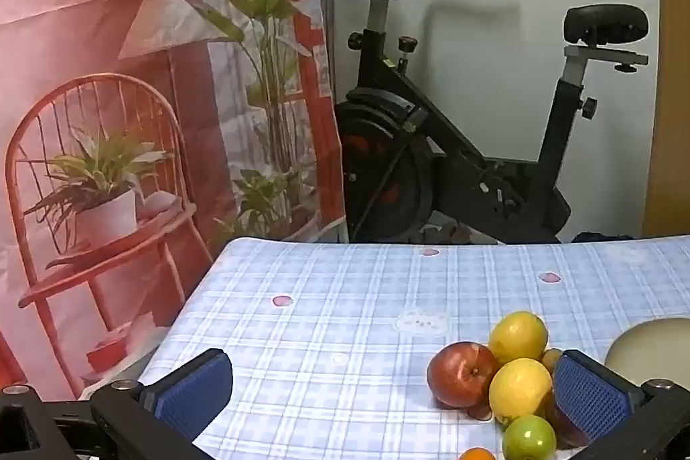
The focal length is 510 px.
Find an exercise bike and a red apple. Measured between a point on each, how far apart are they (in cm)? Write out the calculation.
Exercise bike: at (398, 178), depth ~ 147.7 cm
Red apple: at (461, 371), depth ~ 43.5 cm
Offset in the image plane ~ 29.5 cm
Depth offset = 147.7 - 43.5 = 104.2 cm
Total distance = sqrt(offset in the image plane**2 + depth offset**2) = sqrt(29.5**2 + 104.2**2) = 108.3 cm
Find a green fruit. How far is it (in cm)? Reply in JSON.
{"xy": [528, 438], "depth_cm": 36.8}
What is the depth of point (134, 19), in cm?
82.6
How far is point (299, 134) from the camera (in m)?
1.283
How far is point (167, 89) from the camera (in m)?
0.935
